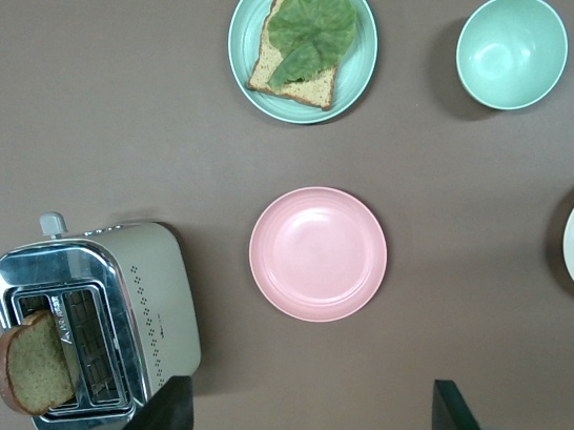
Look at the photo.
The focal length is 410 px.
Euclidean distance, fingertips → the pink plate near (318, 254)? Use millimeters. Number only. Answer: 444
